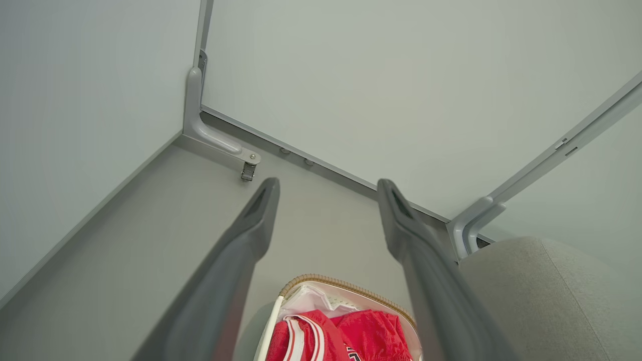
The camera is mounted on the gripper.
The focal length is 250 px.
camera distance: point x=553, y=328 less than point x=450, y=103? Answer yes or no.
Yes.
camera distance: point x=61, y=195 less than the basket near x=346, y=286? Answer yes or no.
Yes.
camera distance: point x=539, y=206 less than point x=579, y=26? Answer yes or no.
No.
